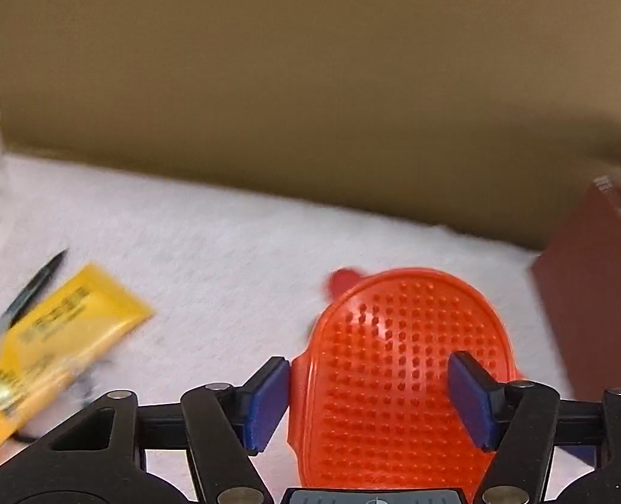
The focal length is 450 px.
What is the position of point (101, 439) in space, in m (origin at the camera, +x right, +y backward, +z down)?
(-0.046, -0.083, 0.039)

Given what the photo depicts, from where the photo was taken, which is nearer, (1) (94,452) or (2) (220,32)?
(1) (94,452)

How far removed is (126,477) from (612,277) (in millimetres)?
293

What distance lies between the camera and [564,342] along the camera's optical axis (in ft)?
0.936

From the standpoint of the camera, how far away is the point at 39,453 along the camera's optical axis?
2.68 inches

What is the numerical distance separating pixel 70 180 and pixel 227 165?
122 millimetres

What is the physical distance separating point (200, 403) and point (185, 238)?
20.2 cm

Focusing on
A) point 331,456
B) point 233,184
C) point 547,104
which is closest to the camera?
point 331,456

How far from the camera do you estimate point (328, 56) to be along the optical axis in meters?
0.277

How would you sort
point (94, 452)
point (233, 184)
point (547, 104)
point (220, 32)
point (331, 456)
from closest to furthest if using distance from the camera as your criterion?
1. point (94, 452)
2. point (331, 456)
3. point (220, 32)
4. point (547, 104)
5. point (233, 184)

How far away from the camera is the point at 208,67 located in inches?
11.09

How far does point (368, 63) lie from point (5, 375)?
0.916 ft

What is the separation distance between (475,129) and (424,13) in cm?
10.4

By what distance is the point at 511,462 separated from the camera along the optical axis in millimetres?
64

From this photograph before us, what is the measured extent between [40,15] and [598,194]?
0.416 metres

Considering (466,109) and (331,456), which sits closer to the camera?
(331,456)

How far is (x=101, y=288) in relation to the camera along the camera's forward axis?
0.234 m

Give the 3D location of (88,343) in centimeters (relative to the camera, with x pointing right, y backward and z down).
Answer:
(-11.4, -20.6, 4.5)

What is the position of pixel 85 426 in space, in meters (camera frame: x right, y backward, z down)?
(-0.049, -0.082, 0.036)

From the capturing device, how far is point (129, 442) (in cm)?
7.6

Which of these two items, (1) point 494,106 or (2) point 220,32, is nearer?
(2) point 220,32

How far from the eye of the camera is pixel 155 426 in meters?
0.087

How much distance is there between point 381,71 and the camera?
11.20 inches
